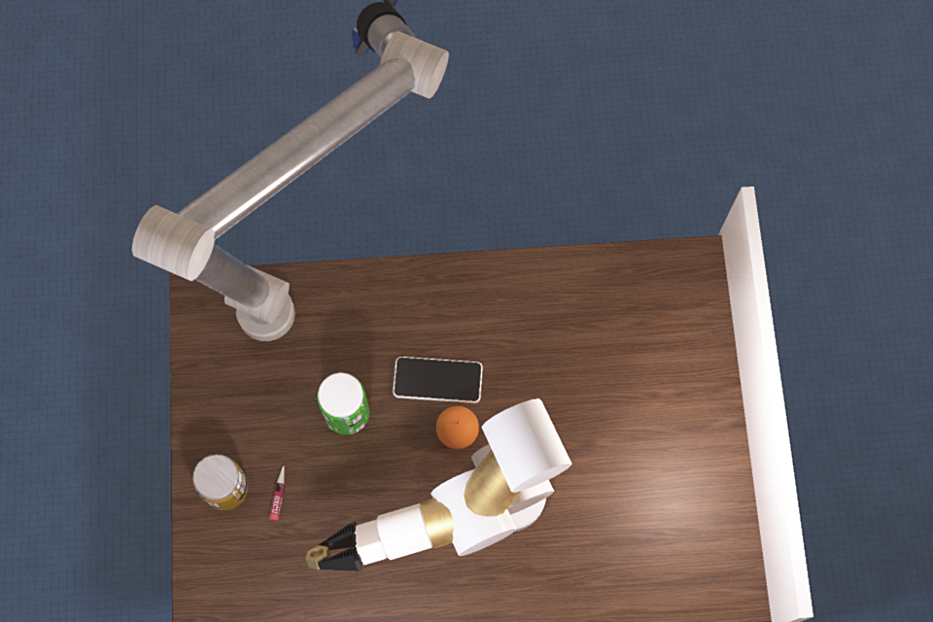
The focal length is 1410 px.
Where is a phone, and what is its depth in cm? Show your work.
Pixel: (437, 379)
Edge pixels: (395, 376), (480, 382)
Span in pixels = √((480 - 395)² + (382 - 376)²) = 85 px
Real span ≈ 14.4 cm
Distance = focal length × real span / span in pixels = 1410 × 14.4 / 85 = 238.9 cm
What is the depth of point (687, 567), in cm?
229.6
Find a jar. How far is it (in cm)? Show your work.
Pixel: (221, 482)
Edge pixels: (200, 461), (240, 502)
Span in pixels = √((240 - 200)² + (502 - 461)²) = 57 px
Real span ≈ 9.6 cm
Distance = focal length × real span / span in pixels = 1410 × 9.6 / 57 = 237.5 cm
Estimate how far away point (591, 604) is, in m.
2.279
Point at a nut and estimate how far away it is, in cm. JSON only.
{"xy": [317, 556], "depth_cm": 208.7}
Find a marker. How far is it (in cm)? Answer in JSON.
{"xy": [277, 497], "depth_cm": 231.4}
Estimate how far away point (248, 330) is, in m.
2.380
